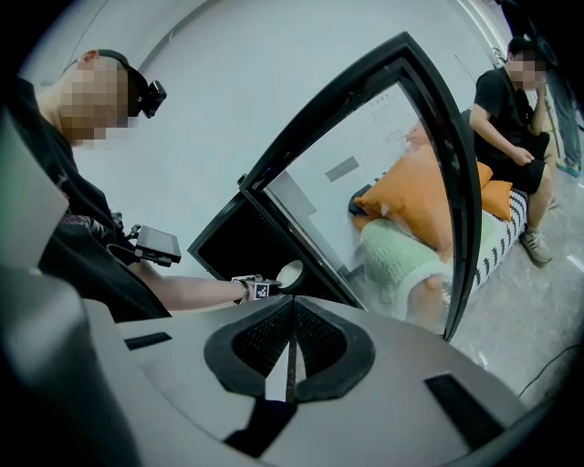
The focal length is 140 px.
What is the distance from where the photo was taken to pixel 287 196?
296 mm

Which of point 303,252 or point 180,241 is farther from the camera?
point 180,241

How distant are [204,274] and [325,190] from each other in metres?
0.928

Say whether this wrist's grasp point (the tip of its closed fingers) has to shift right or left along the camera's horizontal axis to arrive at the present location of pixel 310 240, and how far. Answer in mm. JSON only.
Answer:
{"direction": "right", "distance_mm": 53}

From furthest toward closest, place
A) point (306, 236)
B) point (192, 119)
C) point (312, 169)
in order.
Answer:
point (192, 119), point (306, 236), point (312, 169)

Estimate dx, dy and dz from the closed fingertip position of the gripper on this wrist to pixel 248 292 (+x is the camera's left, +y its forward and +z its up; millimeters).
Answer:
(130, 294, -156)

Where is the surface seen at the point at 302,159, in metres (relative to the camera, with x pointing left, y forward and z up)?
(-0.019, 0.237, 0.124)

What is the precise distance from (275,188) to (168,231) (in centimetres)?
102.5

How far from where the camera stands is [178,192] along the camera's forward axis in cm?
84.3

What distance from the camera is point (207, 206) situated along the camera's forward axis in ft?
2.834

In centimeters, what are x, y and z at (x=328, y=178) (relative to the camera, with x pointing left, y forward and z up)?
(-6.7, 24.2, 9.0)

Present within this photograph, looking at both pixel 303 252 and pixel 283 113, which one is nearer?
pixel 303 252

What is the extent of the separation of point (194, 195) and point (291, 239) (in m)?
0.899

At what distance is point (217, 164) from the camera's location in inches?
31.13

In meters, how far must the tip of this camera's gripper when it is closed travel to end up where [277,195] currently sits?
0.234

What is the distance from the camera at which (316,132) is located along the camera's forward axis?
0.194 m

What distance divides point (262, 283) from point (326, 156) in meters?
0.414

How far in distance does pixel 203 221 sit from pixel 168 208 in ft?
1.136

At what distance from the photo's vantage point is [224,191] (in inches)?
32.97

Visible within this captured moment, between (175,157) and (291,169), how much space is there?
1082 millimetres

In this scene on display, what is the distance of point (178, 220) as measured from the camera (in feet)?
2.884

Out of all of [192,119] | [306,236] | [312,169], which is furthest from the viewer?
[192,119]

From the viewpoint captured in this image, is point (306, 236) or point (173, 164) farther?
point (173, 164)

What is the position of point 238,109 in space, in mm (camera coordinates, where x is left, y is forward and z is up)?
(343, 695, 753)

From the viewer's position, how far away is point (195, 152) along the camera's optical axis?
769 mm

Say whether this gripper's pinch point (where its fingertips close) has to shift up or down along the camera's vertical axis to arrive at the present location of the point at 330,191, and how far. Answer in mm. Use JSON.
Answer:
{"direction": "up", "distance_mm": 123}

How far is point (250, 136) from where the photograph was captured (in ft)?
2.430
